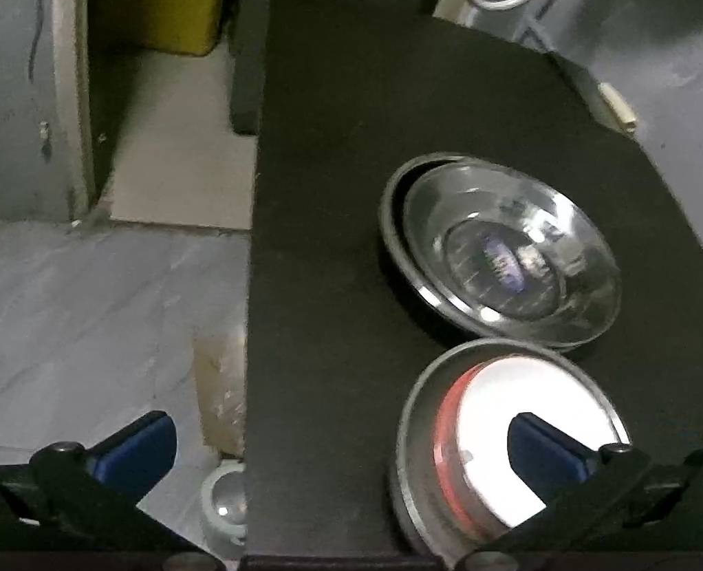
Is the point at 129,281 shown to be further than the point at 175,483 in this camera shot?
Yes

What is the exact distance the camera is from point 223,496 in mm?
757

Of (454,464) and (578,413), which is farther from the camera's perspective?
(578,413)

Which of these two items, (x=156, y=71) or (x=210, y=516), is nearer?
(x=210, y=516)

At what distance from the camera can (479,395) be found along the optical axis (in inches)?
7.94

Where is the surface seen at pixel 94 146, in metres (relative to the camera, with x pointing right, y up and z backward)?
(-0.601, 0.327, -1.071)

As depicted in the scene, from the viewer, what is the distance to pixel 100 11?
144.2cm

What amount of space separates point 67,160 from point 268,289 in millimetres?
976

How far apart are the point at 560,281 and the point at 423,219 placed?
110 millimetres

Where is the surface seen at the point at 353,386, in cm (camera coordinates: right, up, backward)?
(0.1, -5.2, -26.3)

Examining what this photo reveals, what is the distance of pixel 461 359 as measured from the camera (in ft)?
0.753

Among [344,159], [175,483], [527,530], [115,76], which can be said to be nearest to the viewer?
[527,530]

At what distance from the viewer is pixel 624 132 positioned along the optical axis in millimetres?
589

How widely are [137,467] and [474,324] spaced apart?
200 millimetres

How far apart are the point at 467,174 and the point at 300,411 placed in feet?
0.689

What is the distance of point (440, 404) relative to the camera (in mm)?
206

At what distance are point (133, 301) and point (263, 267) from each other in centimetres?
89.2

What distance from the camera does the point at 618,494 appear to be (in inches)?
3.01

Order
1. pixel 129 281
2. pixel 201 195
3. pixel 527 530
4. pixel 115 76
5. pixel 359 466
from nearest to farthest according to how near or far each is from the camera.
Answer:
pixel 527 530
pixel 359 466
pixel 129 281
pixel 201 195
pixel 115 76

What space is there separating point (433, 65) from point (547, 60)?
0.252m

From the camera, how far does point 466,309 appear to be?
10.85 inches

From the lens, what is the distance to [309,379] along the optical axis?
25.9 cm

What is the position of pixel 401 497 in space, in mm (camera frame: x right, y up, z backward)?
(20, -82, -188)
